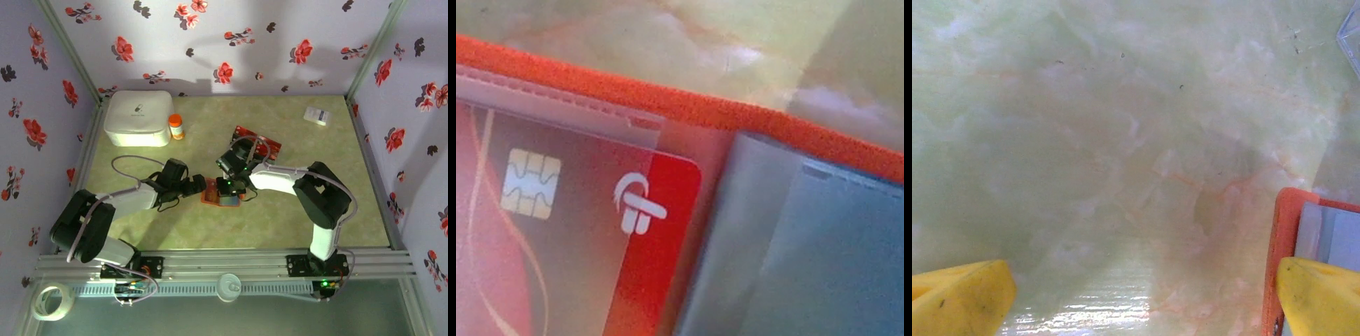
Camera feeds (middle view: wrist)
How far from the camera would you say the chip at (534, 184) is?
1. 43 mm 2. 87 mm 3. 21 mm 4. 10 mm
2
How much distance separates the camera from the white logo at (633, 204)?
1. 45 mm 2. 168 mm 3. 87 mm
3
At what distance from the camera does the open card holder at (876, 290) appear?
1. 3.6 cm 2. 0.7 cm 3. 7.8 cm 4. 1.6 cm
3
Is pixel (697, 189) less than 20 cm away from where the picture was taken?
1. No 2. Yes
2
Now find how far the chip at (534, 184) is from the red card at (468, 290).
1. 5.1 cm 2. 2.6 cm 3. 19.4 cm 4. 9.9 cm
2
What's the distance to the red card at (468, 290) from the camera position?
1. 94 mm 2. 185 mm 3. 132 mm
1
